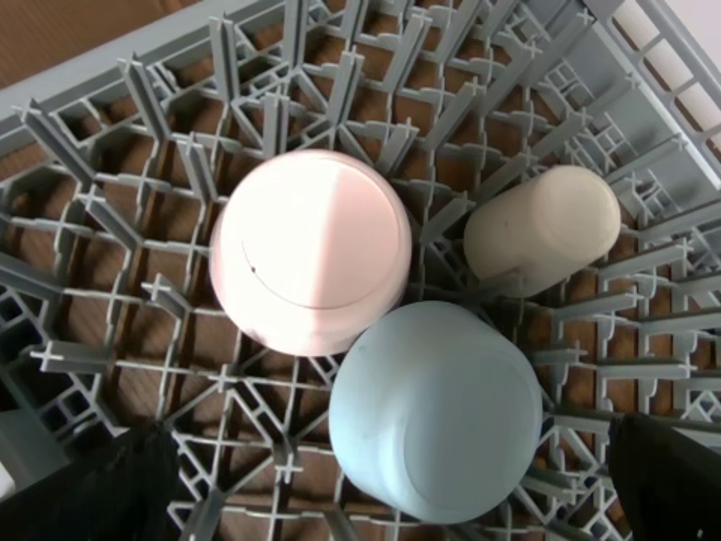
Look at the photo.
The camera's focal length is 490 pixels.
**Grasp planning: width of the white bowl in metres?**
Roughly 0.110 m.

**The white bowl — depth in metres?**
Roughly 0.248 m.

